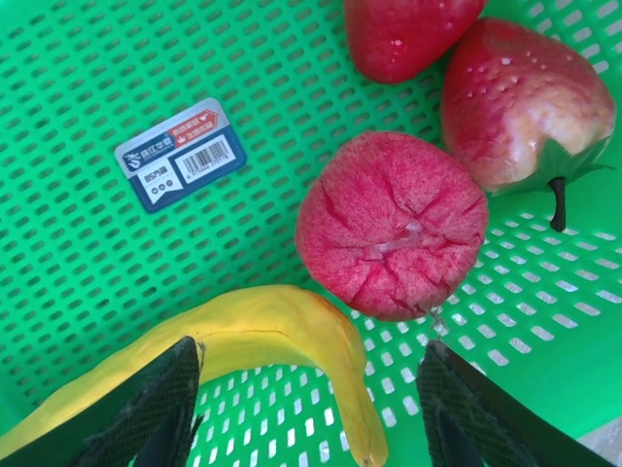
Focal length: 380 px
**Question:** Is the camera more than 7.2 centimetres away from the spot at pixel x=215, y=141? Format: JSON
**Answer:** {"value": true}

**Question:** So how far away from us is the spot at pixel x=106, y=176 in this picture? Give it in cm. Format: JSON
**Answer:** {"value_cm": 18}

**Question:** Which sits closer to the camera, the spot at pixel x=209, y=242 or the spot at pixel x=609, y=335, in this frame? Format: JSON
**Answer:** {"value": "spot at pixel x=609, y=335"}

**Question:** The spot at pixel x=410, y=127 further away than the spot at pixel x=431, y=353? Format: JSON
**Answer:** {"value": true}

**Question:** The spot at pixel x=554, y=168 — depth? Give it in cm. Format: JSON
**Answer:** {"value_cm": 13}

**Question:** What's the spatial distance between the spot at pixel x=209, y=242 and the spot at pixel x=431, y=353? Give it in cm. Format: JSON
**Answer:** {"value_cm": 13}

